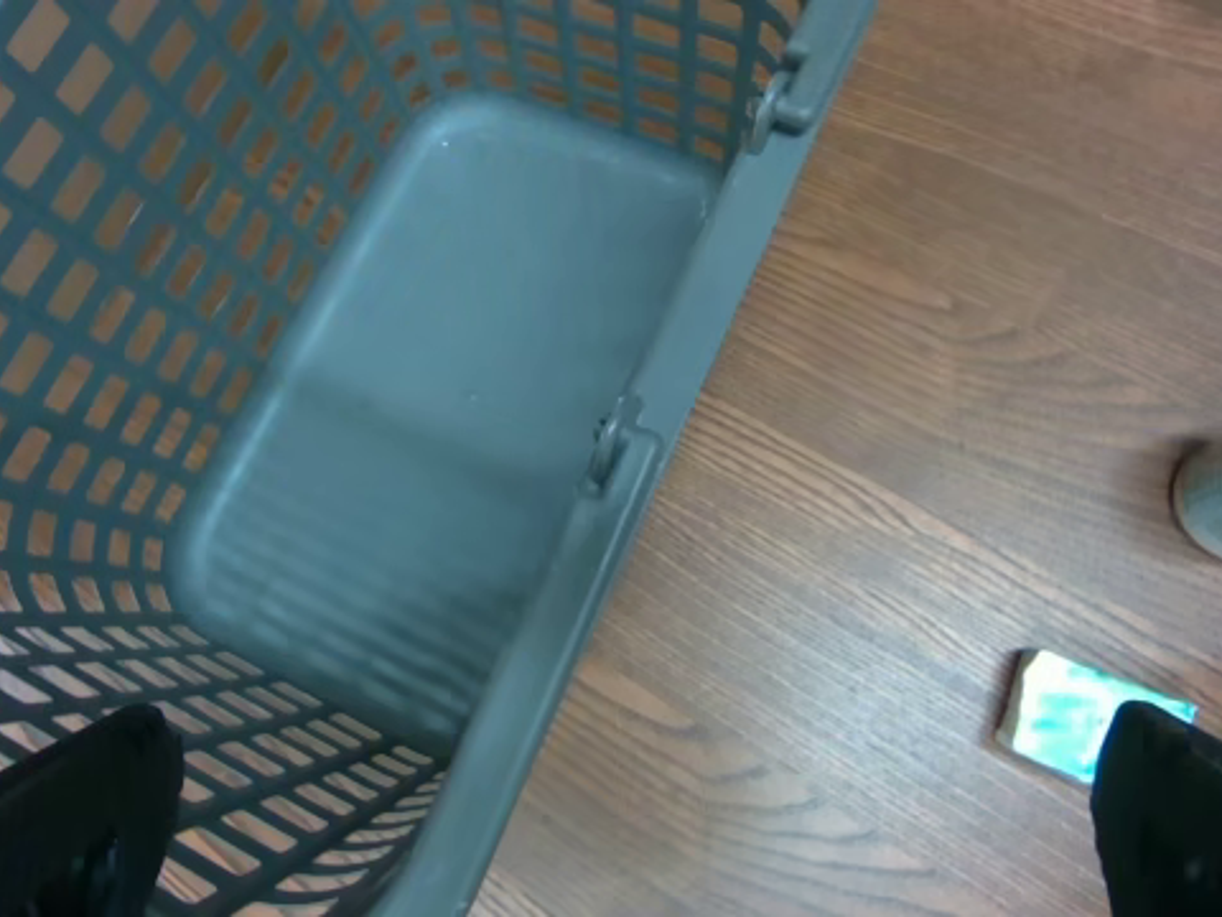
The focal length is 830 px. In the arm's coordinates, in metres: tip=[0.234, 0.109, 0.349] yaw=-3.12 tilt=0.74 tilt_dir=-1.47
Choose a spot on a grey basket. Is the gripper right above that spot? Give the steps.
Grey basket: pixel (467, 304)
Going straight down, the gripper lands at: (664, 711)
Offset right in the image ~ -0.112 m
Offset up in the image ~ 0.228 m
Image right, in the arm's axes = (cos(yaw), sin(yaw)) = (cos(-3.12), sin(-3.12)) = (-1.000, -0.022)
Image up, in the arm's axes = (-sin(yaw), cos(yaw)) = (0.022, -1.000)
Move = offset right * image right + offset up * image up = -0.112 * (-1.000, -0.022) + 0.228 * (0.022, -1.000) = (0.117, -0.226) m
Target = tip + move = (0.234, 0.109) + (0.117, -0.226) = (0.351, -0.117) m
Distance to move = sqrt(0.117**2 + (-0.226)**2) = 0.254 m
Lined up (within 0.02 m)? 0.254 >= 0.02, so no
